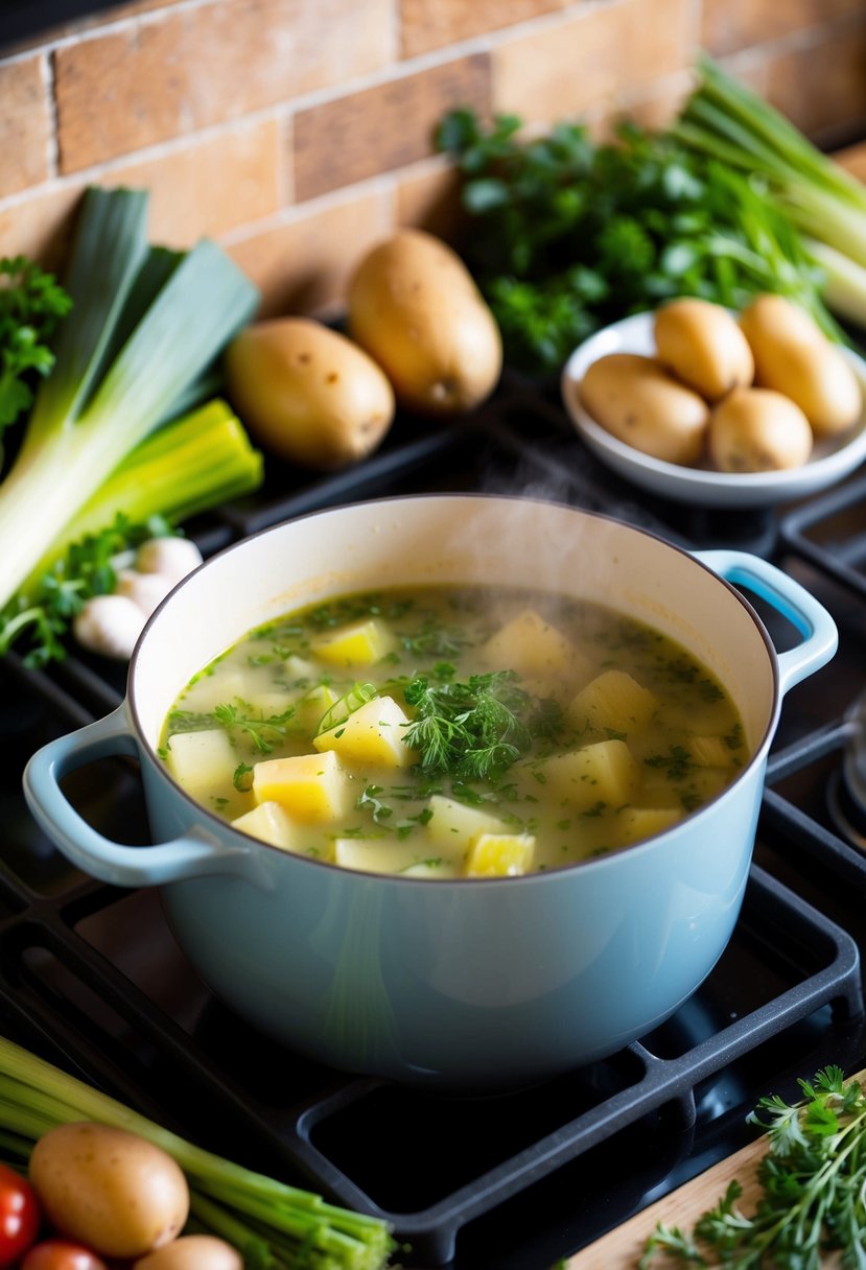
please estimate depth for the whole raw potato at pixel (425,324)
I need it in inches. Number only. 46
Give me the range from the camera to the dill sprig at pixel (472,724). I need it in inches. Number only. 36
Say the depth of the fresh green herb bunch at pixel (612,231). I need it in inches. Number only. 49
